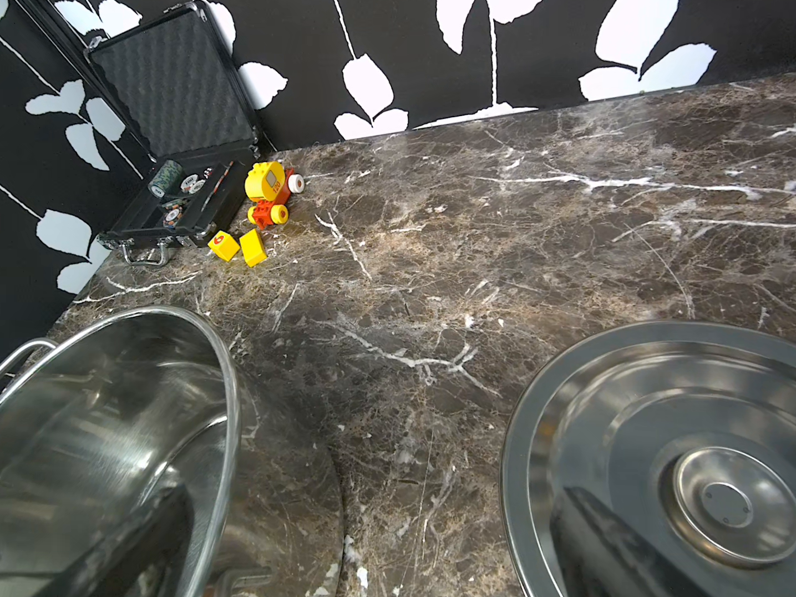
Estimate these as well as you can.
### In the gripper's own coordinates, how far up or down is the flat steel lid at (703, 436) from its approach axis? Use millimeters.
down 106 millimeters

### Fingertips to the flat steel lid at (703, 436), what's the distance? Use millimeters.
277 millimeters

